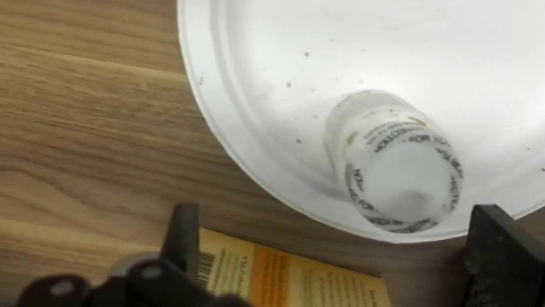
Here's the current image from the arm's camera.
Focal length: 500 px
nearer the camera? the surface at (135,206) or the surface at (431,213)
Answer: The surface at (431,213).
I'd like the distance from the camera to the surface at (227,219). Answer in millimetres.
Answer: Around 289 mm.
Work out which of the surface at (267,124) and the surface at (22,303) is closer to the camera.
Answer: The surface at (22,303).
